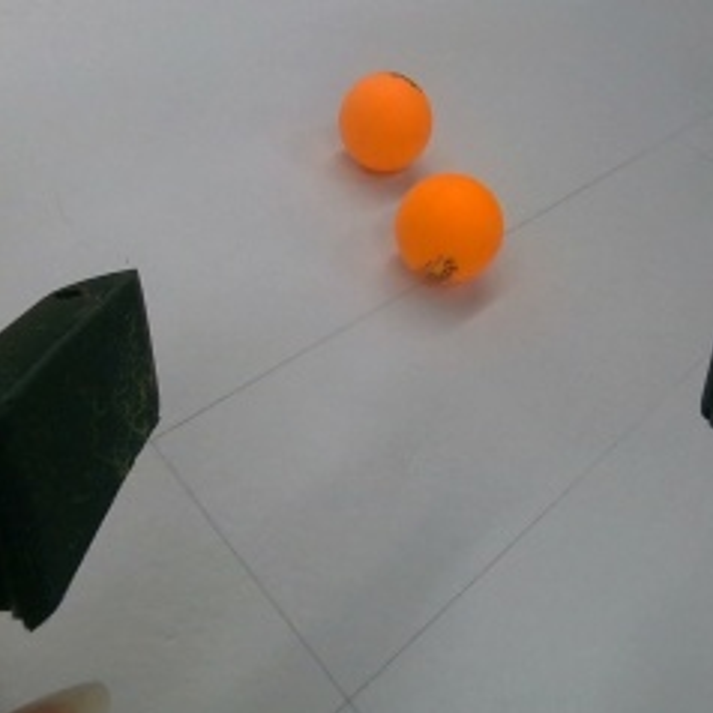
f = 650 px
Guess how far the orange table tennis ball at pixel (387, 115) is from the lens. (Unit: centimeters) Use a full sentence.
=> The z-distance from the camera to the orange table tennis ball at pixel (387, 115) is 26.2 centimeters.
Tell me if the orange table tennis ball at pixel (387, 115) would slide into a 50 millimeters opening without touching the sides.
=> yes
